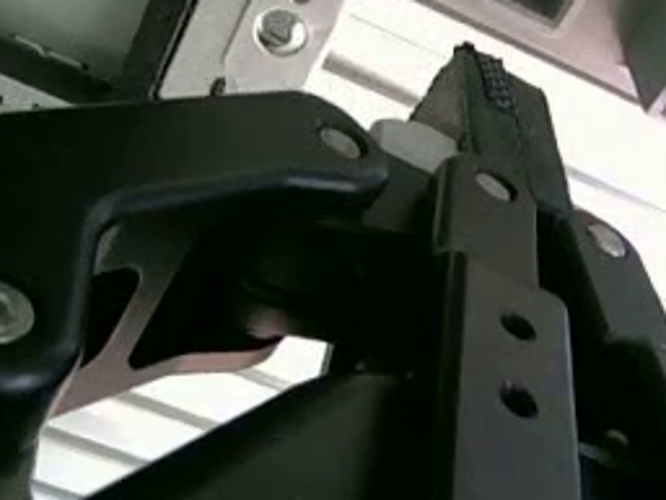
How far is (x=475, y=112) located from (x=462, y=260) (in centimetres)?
4.8

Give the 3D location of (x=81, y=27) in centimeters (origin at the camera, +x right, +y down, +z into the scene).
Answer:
(-5.0, -4.5, 20.8)

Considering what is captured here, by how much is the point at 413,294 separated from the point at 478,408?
28mm

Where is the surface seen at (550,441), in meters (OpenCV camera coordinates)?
(0.017, 0.015, 0.081)

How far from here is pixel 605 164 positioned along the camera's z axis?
1.307 feet

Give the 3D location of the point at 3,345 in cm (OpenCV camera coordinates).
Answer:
(-2.3, 0.7, 7.4)

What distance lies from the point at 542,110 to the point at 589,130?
25.0 centimetres

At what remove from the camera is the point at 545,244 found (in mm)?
123

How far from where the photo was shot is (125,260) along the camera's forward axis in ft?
0.31

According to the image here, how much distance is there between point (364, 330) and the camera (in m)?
0.11

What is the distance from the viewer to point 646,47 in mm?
348

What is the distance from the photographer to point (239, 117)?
10.9 centimetres

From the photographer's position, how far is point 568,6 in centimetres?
31.4

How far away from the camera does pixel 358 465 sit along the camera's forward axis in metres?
0.08

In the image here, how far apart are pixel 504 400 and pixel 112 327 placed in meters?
0.04

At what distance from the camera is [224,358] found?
111 millimetres

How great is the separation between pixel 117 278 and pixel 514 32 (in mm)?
290

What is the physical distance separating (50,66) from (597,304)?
14.0 centimetres
